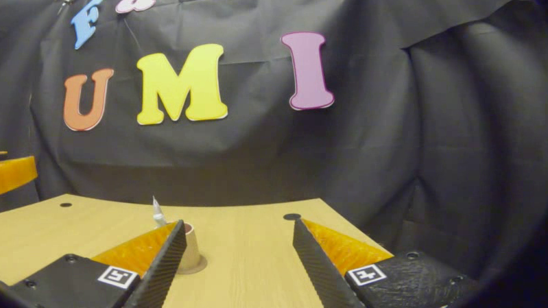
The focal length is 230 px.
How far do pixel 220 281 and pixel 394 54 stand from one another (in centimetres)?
96.4

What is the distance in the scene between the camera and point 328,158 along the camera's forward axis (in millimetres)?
722

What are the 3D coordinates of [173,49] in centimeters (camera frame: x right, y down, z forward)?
(-36.1, -43.5, 65.7)

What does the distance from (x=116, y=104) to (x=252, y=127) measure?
0.547 meters

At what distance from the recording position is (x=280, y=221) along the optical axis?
23.73 inches

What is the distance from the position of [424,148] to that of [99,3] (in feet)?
5.790

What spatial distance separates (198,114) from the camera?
2.207 feet

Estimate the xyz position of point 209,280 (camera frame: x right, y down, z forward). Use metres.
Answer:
(-0.104, 0.272, 0.329)

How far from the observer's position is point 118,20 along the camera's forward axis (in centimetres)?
62.3

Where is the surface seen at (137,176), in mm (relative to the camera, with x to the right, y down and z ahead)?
(-494, 110, 690)

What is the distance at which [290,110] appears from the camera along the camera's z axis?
669mm

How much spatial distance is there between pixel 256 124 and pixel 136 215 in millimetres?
539

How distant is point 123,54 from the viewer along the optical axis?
65.2 cm

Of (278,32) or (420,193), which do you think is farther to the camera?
(420,193)

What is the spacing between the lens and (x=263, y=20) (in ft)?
2.153

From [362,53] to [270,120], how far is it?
449mm

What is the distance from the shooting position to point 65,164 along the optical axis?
0.664 metres

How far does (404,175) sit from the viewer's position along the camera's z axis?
0.759 metres

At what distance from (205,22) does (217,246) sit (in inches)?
33.36
